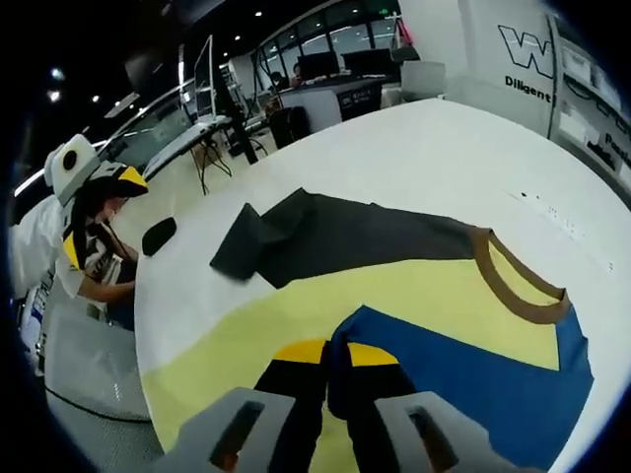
[request] How far off is pixel (398, 314) from the white table at (424, 157)?
A: 2 inches
B: 7 inches
C: 4 inches
D: 11 inches
[reply] D
[request] In three-dimensional space, how far apart are pixel (430, 157) and the garment at (394, 297)?
A: 11 inches
B: 7 inches
C: 5 inches
[reply] A
[request] How far would I have to move to get from pixel (475, 363) to pixel (475, 109) in a straight line?
A: 35 inches
B: 163 inches
C: 75 inches
[reply] A
[request] Camera-to-pixel (430, 157) range?
A: 3 inches
B: 6 inches
C: 2 inches
D: 12 inches
[reply] D
[request] Roughly how far is pixel (462, 350) from pixel (245, 310) in the actual scene?
A: 7 inches
B: 4 inches
[reply] A
[request] What's the depth of the garment at (394, 297) in this frame?
A: 6 inches
B: 20 inches
C: 11 inches
[reply] A
[request] What's the depth to the white table at (424, 157)?
A: 22 inches
B: 12 inches
[reply] B
